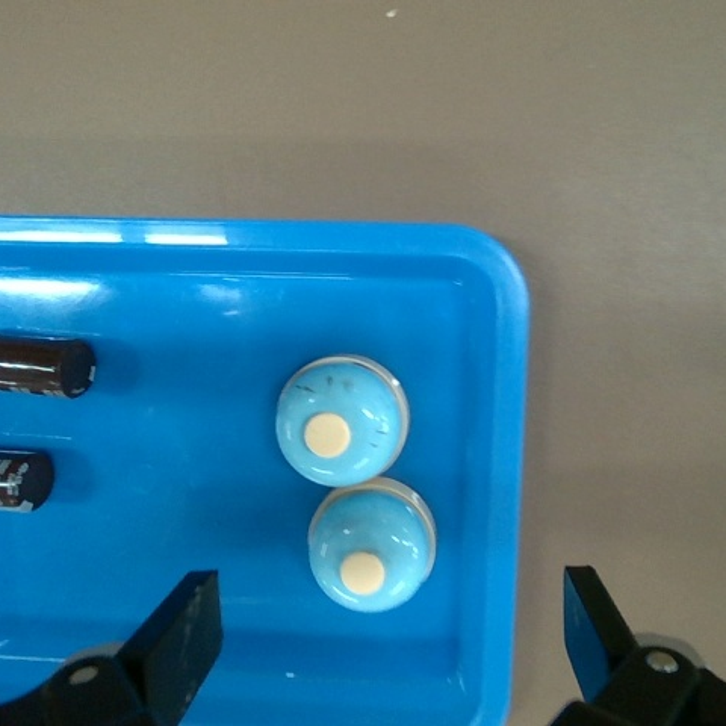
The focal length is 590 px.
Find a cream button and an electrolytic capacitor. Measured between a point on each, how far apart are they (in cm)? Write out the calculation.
Cream button: pixel (327, 430), depth ~ 25.8 cm
Electrolytic capacitor: pixel (49, 366), depth ~ 27.5 cm
Gap across the image ~ 13.8 cm
Depth gap = 27.5 - 25.8 = 1.7 cm
Straight-line distance = sqrt(gap across the image**2 + depth gap**2) = sqrt(13.8**2 + 1.7**2) = 13.9 cm
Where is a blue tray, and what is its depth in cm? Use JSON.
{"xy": [200, 313], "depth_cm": 29.6}
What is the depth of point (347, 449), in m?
0.263
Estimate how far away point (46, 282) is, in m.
0.297
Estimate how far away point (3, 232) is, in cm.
26.5
